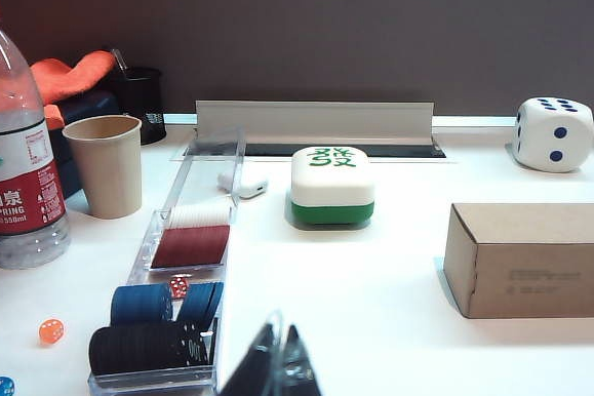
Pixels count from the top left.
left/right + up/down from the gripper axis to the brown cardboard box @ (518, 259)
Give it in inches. 5.9 in to the right / 6.0 in down
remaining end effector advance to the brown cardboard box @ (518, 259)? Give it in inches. 7.9 in
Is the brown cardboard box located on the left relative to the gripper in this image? no
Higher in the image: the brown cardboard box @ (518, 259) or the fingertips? the brown cardboard box @ (518, 259)
